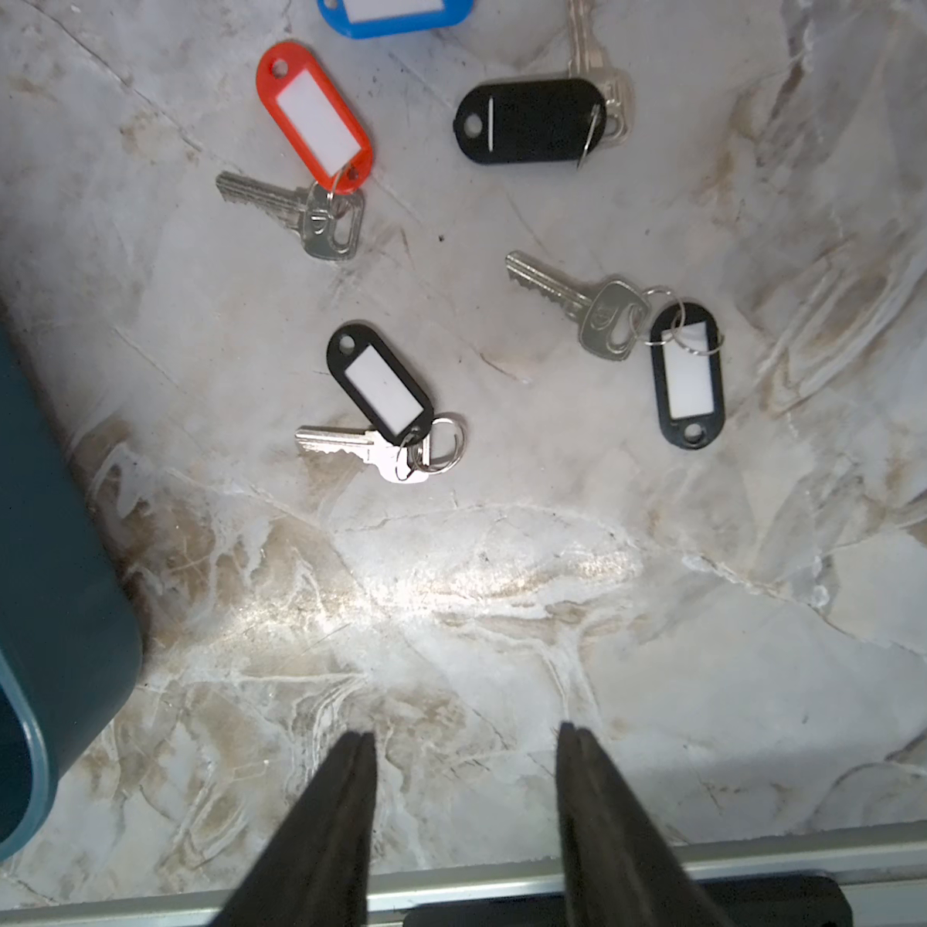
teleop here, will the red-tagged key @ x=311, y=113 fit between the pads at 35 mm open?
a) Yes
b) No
a)
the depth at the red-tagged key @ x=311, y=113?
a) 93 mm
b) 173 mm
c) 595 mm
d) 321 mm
b)
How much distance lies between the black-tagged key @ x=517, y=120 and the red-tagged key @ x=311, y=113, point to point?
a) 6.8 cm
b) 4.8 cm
a)
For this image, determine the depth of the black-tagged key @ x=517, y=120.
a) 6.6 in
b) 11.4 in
a)
